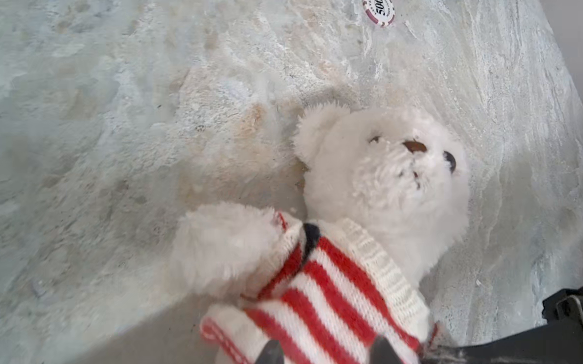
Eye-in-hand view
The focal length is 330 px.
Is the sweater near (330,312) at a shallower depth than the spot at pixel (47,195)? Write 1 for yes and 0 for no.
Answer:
1
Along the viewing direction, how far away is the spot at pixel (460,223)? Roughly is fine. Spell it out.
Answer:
twenty centimetres
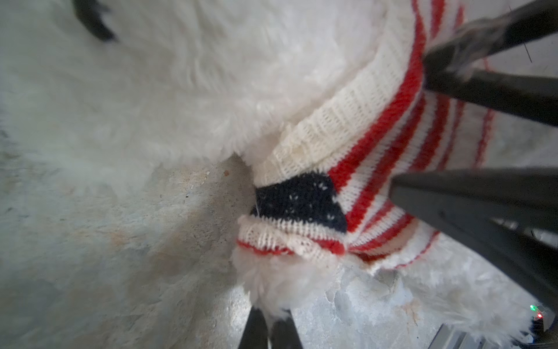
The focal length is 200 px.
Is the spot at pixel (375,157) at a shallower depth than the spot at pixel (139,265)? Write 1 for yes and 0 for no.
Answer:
1
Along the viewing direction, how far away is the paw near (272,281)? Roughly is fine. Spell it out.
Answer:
seven centimetres
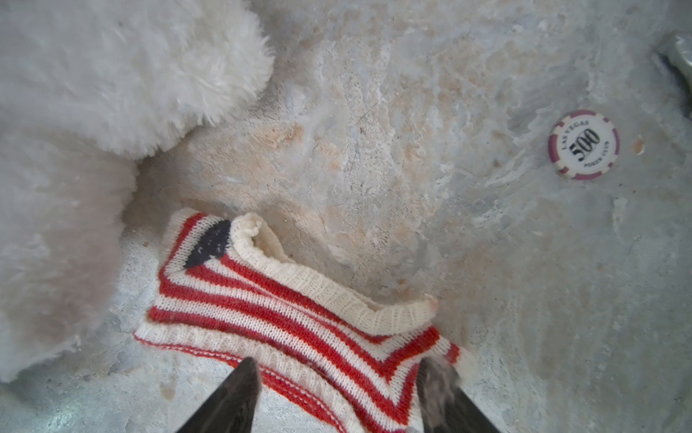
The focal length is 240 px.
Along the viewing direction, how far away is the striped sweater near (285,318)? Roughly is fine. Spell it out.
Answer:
sixteen centimetres
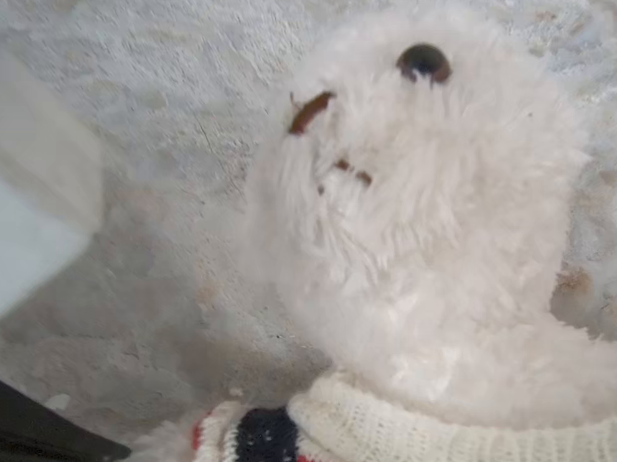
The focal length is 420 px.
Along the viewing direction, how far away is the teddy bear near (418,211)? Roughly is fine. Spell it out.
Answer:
eleven centimetres
